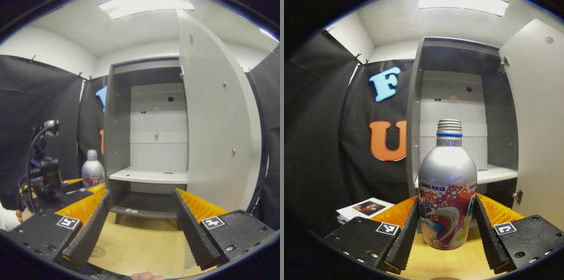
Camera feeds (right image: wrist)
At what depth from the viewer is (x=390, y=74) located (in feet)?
2.739

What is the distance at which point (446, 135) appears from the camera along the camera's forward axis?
0.359 feet

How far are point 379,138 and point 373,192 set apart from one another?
0.399 m

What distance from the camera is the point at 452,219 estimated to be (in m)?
0.088

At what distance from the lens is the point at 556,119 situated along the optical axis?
16.1 centimetres

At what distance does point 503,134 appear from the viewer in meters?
0.402

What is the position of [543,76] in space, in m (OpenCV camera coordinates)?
(0.299, -0.203, 0.169)

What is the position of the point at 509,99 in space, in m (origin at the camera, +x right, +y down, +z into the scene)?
(0.295, -0.169, 0.342)

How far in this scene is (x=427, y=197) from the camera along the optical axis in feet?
0.313

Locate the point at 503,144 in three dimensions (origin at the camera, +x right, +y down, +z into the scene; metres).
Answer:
(0.299, 0.018, 0.402)

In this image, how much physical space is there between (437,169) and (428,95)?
0.545 meters

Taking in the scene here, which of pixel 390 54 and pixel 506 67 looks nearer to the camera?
pixel 506 67

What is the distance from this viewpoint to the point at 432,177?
0.093 metres

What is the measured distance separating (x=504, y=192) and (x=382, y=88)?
1.015 metres

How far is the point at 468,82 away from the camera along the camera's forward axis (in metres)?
0.574

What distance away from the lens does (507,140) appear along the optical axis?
37.3 cm

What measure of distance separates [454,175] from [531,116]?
335 millimetres

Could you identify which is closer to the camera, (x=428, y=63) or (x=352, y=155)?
(x=428, y=63)

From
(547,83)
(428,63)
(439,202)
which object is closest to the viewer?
(439,202)

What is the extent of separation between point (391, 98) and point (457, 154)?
32.15 inches

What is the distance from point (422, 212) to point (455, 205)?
0.131 feet

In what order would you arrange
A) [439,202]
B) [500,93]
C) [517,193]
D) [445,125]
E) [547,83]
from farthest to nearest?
[500,93] → [517,193] → [547,83] → [445,125] → [439,202]

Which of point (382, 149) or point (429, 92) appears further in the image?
point (382, 149)
